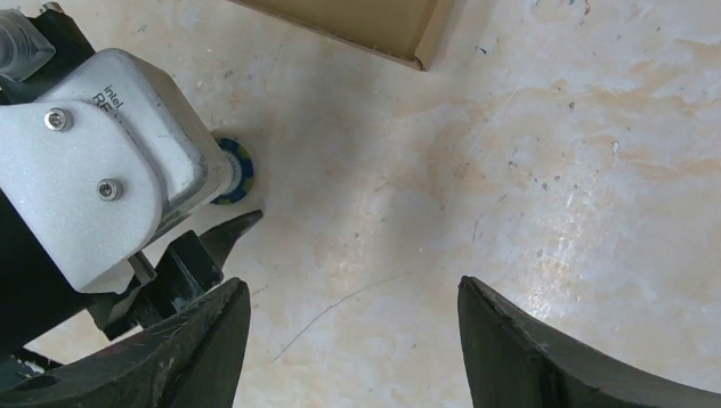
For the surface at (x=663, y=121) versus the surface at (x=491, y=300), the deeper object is the surface at (x=663, y=121).
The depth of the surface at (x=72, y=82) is 117 mm.
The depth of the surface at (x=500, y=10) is 253 mm.
